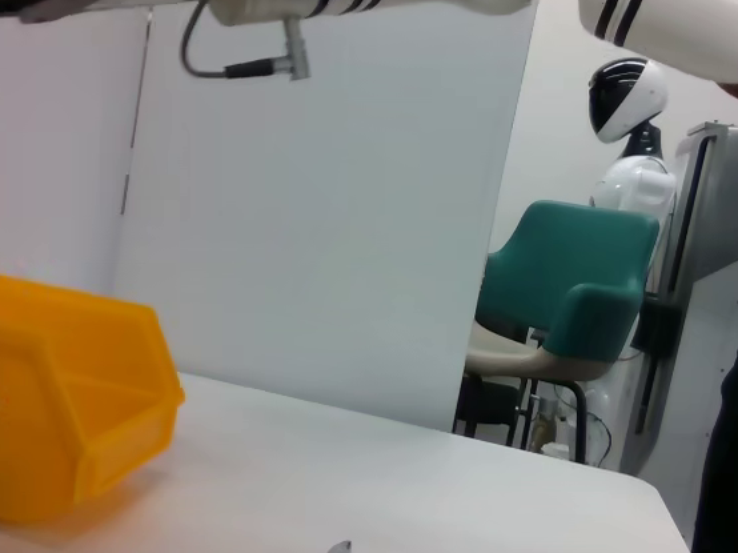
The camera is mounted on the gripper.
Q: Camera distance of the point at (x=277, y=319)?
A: About 34.7 in.
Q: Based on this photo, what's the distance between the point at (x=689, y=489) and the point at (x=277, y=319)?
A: My estimate is 58.2 in.
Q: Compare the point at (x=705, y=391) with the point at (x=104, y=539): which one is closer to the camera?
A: The point at (x=104, y=539) is in front.
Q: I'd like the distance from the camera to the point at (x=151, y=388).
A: I'd say 22.5 in.
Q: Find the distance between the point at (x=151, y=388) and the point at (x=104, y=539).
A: About 4.8 in apart.
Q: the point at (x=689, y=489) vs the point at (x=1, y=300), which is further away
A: It would be the point at (x=689, y=489).
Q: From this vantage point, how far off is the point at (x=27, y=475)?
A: Its depth is about 17.9 in.
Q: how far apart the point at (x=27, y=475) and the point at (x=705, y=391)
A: About 71.1 in.
